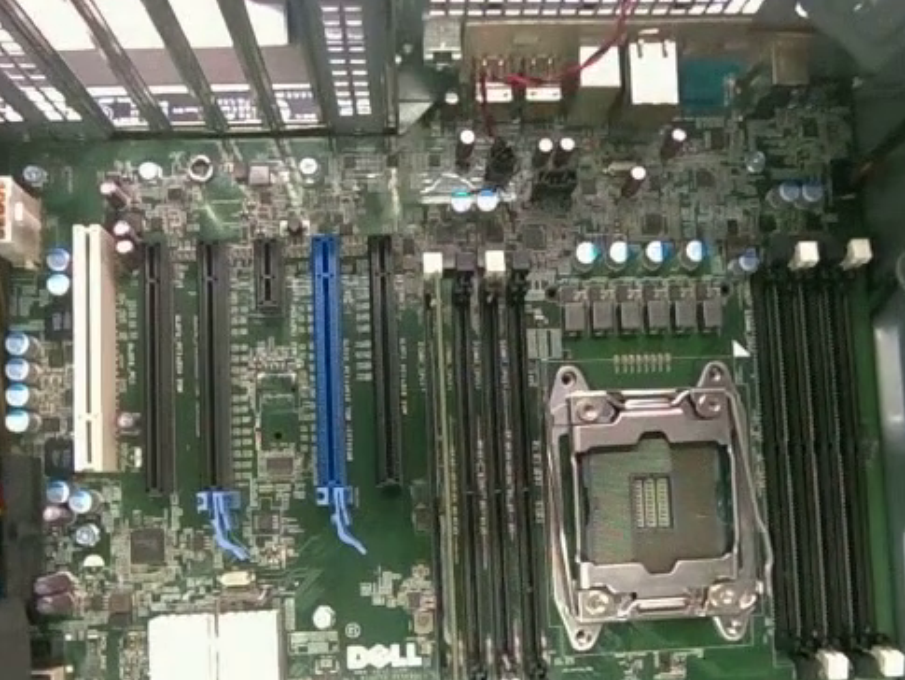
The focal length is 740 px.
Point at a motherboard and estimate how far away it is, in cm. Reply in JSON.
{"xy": [487, 406], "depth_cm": 26.7}
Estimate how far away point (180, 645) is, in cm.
25.1
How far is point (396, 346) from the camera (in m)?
0.27
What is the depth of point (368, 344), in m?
0.27
